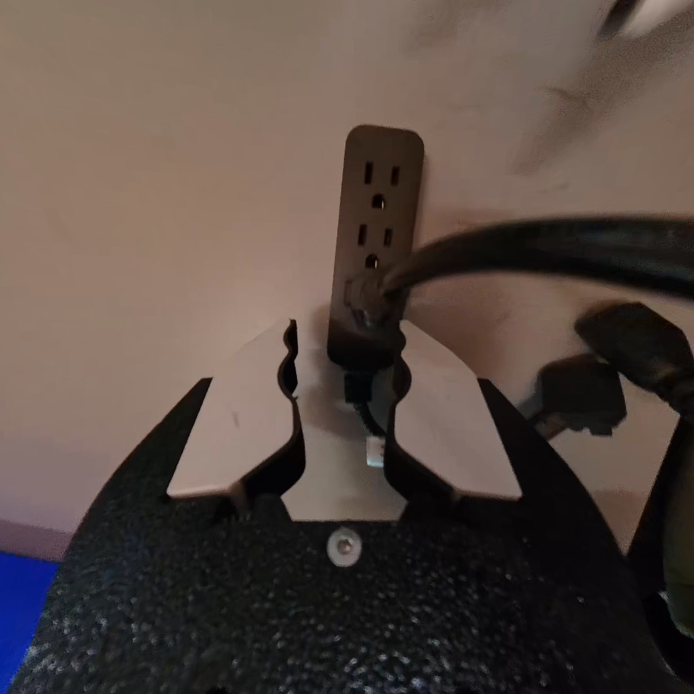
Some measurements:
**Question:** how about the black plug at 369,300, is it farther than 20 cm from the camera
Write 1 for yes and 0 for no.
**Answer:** 0

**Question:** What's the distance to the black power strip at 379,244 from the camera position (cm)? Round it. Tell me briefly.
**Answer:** I'd estimate 15 cm.

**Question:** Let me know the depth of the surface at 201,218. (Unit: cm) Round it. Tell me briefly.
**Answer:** Somewhere near 17 cm.

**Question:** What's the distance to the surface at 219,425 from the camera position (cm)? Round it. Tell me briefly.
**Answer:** About 8 cm from the camera.

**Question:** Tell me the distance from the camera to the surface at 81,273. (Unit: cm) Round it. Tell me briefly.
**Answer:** 17 cm.

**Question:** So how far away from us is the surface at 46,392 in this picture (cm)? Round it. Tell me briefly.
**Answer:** The camera is 19 cm from the surface at 46,392.

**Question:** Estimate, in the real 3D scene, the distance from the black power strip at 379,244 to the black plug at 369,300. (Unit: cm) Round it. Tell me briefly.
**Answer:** Looks like 4 cm.

